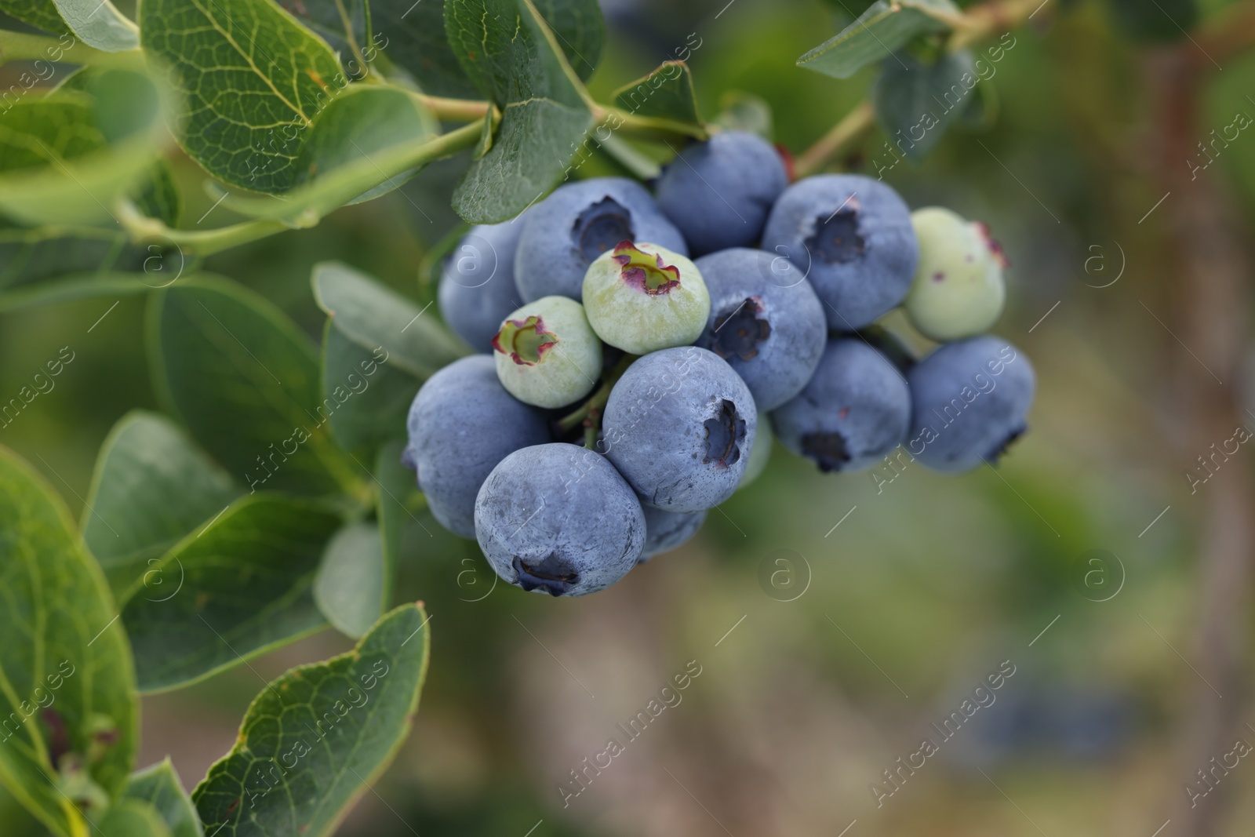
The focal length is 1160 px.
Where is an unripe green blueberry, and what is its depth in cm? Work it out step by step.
Position in the image: (954, 276)
Opposite edges: (949, 209), (959, 339)
Size in the image = √((959 − 949)² + (339 − 209)²) = 130 px
Real size ≈ 1.3 cm
Distance = focal length × real size / size in the image = 1160 × 1.3 / 130 = 11.6 cm
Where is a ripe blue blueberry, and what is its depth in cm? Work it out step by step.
Position in the image: (464, 437)
Opposite edges: (441, 523), (489, 358)
Size in the image = √((489 − 441)² + (523 − 358)²) = 172 px
Real size ≈ 1.5 cm
Distance = focal length × real size / size in the image = 1160 × 1.5 / 172 = 10.1 cm
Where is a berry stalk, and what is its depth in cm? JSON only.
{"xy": [595, 405], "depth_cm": 10.2}
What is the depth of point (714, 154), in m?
0.113
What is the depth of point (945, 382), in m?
0.118
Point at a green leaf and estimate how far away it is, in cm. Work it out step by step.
Position in the image: (230, 591)
Opposite edges: (137, 667), (328, 508)
Size in the image = √((328 − 137)² + (667 − 508)²) = 249 px
Real size ≈ 2.7 cm
Distance = focal length × real size / size in the image = 1160 × 2.7 / 249 = 12.6 cm
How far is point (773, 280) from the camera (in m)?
0.103
